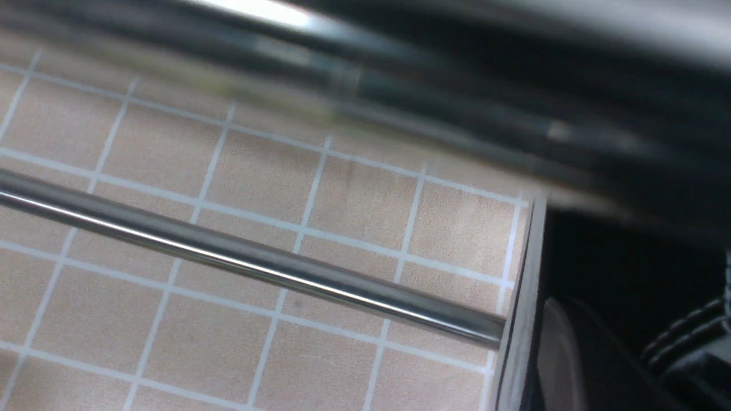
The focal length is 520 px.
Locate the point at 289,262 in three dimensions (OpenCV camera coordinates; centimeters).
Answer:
(-3.9, 2.1, 23.1)

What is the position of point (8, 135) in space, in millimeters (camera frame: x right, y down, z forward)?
(-169, -37, 238)

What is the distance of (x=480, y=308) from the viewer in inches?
9.13

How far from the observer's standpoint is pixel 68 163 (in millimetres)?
237

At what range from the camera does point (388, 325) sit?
8.96 inches

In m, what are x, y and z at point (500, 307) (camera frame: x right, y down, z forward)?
(0.056, 0.042, 0.233)

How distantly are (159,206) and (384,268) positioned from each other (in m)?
0.11

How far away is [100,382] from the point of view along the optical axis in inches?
8.41

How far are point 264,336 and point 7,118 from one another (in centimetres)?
15.8

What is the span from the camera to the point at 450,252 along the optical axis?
0.781 ft

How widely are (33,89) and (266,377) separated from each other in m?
0.17

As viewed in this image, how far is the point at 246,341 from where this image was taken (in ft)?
0.73

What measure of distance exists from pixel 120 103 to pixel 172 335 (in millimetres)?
112

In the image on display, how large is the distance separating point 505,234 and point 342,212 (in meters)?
0.08

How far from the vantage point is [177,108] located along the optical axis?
0.813ft

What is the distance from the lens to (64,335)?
218mm

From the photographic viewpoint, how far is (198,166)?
241mm

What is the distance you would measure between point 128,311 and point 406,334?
12.0 cm
